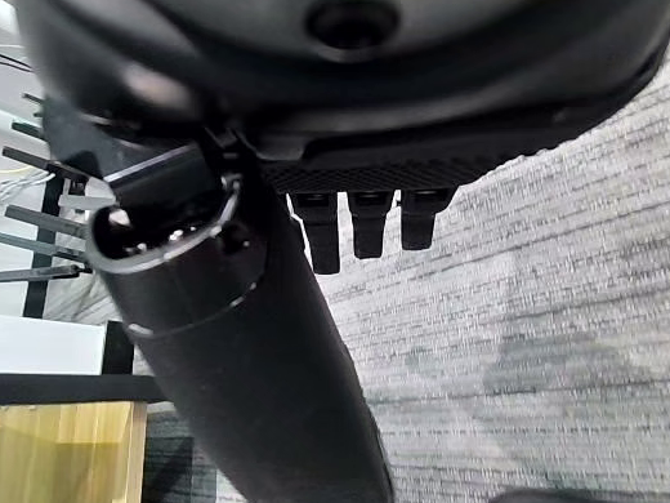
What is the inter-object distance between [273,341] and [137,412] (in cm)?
40.3

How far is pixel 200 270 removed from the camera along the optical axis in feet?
0.179

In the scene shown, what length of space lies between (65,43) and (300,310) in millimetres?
47

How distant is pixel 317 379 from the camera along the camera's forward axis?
2.65 inches

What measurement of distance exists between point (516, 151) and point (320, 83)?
0.110 ft

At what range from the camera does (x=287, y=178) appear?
2.77 inches

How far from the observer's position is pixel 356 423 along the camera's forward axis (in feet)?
0.242

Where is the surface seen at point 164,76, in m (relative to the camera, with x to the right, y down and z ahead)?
(-0.020, -0.021, 0.047)

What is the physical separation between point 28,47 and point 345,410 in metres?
0.073

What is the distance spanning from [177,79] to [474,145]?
4.2 centimetres

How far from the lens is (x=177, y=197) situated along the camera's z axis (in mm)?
58

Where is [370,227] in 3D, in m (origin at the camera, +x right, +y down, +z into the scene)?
(0.013, -0.009, 0.148)

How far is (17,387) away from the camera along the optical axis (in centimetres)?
30.1

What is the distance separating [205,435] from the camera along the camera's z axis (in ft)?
0.222

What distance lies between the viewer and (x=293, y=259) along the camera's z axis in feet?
0.216

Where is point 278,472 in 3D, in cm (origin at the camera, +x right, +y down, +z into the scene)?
(-1.0, 4.1, 6.9)

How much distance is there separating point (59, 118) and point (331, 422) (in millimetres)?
65

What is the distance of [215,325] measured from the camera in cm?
5.8
